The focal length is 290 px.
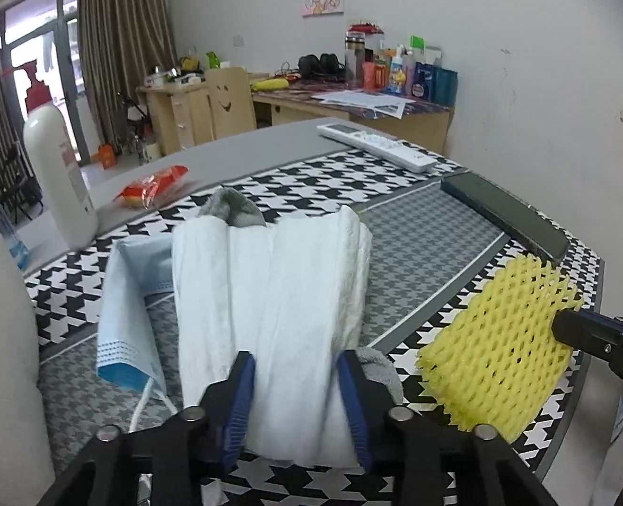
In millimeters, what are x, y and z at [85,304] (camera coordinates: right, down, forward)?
(-168, 34, 167)

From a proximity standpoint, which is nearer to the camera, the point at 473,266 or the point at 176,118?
the point at 473,266

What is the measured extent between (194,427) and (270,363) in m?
0.047

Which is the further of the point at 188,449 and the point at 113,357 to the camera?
the point at 113,357

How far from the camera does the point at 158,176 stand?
0.889 ft

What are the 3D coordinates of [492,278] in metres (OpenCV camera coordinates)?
(0.144, 0.016, 0.199)

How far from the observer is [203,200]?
0.275 m

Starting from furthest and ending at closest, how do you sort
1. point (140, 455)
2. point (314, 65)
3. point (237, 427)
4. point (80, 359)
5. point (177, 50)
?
point (177, 50)
point (314, 65)
point (80, 359)
point (237, 427)
point (140, 455)

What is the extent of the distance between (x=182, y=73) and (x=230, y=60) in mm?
667

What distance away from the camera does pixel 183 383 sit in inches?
4.48

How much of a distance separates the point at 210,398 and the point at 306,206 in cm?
20.6

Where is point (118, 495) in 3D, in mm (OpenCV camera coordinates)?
(-44, 55, 38)

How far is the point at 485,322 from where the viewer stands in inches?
4.55

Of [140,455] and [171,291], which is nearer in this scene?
[140,455]

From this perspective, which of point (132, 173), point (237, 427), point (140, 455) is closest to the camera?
point (140, 455)

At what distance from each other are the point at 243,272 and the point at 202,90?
65.04 inches

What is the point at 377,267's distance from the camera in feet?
0.666

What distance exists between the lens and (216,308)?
0.133m

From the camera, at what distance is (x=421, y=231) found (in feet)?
0.793

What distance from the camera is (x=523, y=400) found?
8.5 cm

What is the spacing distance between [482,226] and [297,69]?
1.345 m

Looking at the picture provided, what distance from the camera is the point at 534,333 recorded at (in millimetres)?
109

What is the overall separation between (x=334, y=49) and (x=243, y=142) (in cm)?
114.3
